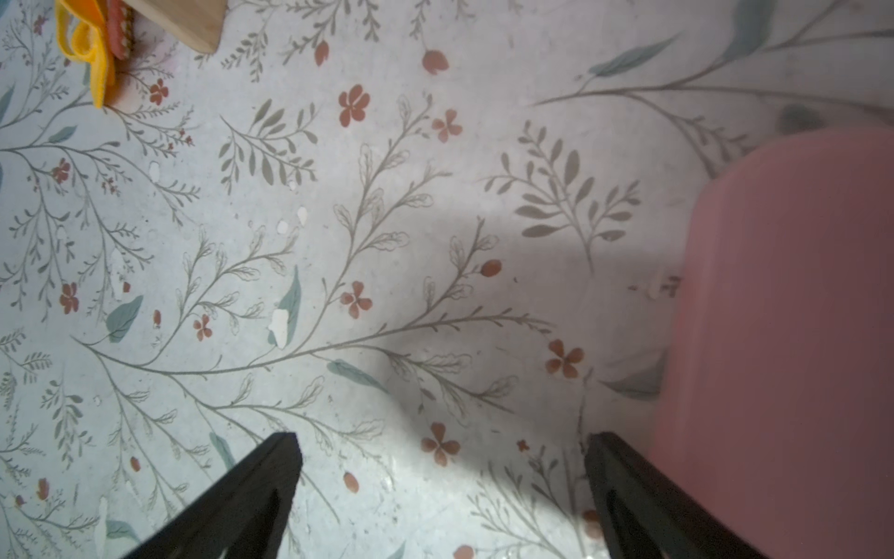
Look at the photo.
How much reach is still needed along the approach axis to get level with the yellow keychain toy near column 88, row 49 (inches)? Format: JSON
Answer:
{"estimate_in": 6}
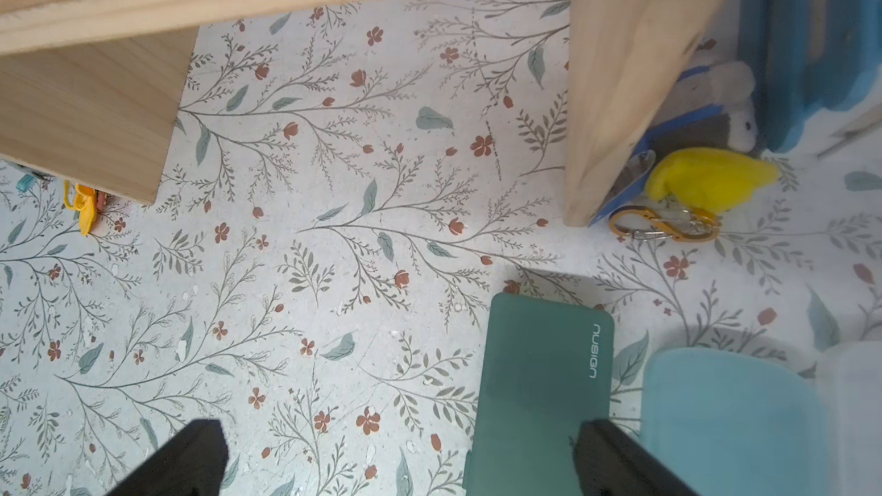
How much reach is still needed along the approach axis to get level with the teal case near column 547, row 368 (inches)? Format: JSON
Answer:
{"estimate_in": 4}
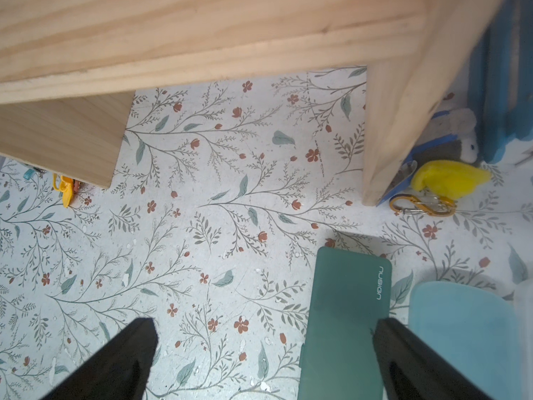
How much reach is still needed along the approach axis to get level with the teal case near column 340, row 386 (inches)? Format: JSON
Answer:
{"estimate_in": 2}
